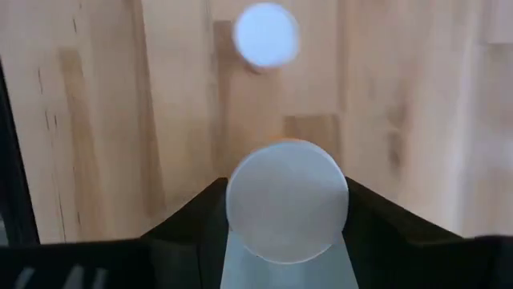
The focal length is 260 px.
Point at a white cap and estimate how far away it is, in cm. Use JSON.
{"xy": [287, 195], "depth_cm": 9.2}
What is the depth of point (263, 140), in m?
0.181
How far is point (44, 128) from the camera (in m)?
0.174
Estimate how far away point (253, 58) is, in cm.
11.1
